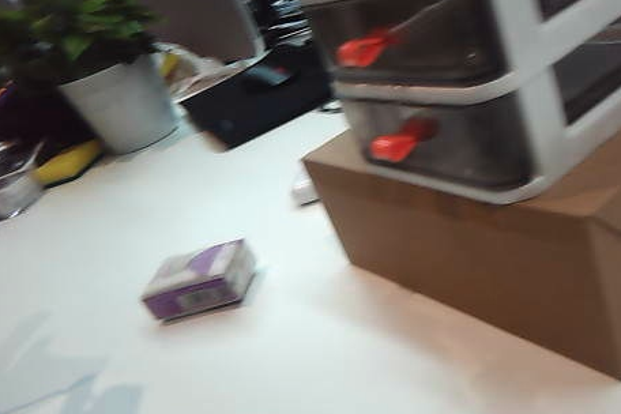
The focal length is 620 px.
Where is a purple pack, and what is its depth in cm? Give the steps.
Position in the image: (200, 278)
Edges: (142, 296), (255, 267)
Span in the image = √((255 − 142)² + (296 − 267)²) = 117 px
True span ≈ 8.7 cm
Distance = focal length × true span / span in the image = 620 × 8.7 / 117 = 46.1 cm
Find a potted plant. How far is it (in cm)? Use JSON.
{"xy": [104, 66], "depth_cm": 93.5}
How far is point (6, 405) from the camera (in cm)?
47.0
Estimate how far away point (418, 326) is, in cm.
38.0
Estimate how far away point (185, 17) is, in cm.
140.6
